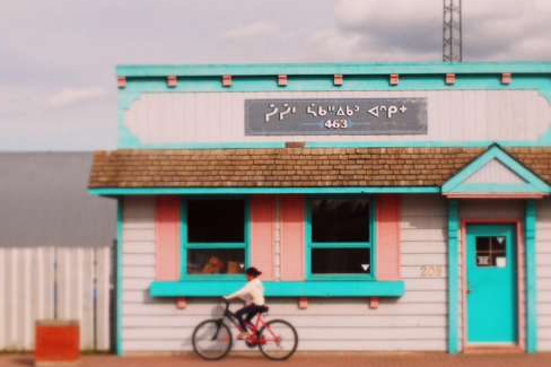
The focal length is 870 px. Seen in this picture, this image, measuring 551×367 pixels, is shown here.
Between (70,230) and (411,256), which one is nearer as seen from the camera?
(411,256)

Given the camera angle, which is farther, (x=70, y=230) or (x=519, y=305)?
(x=70, y=230)

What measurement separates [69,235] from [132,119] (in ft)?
48.1

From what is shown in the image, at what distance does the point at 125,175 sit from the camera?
14.8m

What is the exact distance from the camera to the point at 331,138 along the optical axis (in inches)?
600

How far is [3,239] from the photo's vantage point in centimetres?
2922

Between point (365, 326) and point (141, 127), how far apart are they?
525 cm

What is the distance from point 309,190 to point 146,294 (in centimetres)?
341

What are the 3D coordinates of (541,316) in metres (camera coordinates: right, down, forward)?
(4.58, 2.29, 14.89)

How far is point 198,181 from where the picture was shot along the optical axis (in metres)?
14.7

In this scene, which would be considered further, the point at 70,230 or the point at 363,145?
the point at 70,230

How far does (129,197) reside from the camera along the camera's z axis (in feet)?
50.2

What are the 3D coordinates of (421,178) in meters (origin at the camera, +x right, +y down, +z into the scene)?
(2.46, -0.08, 14.57)

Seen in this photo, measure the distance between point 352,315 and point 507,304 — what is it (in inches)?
106

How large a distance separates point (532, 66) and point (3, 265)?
1002cm

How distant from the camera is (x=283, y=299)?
15.1 meters

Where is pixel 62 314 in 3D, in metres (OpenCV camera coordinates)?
(-3.78, 2.33, 15.63)

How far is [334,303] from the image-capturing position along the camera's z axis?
14992mm

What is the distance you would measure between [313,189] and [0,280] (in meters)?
5.94

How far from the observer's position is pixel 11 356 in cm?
1518

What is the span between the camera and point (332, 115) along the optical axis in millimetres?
15251
